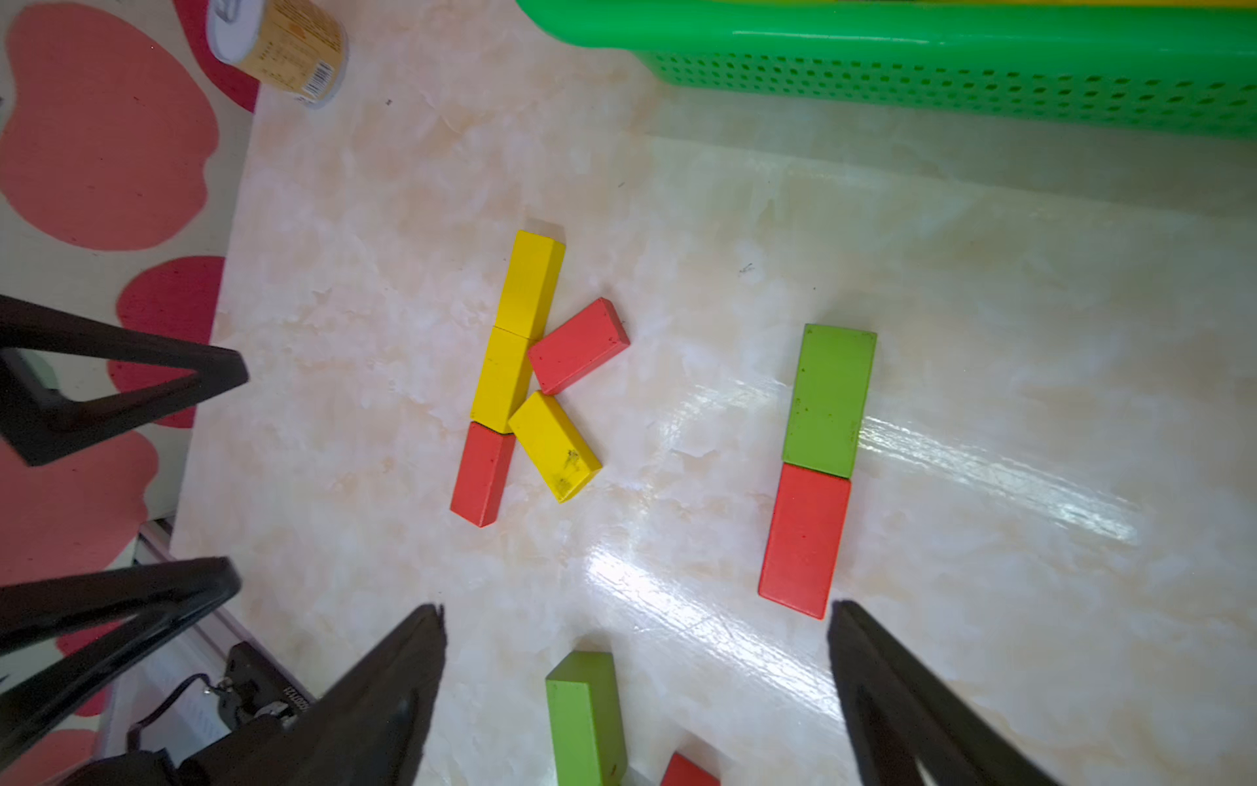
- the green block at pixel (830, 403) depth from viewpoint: 19.6 cm.
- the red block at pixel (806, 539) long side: 6.0 cm.
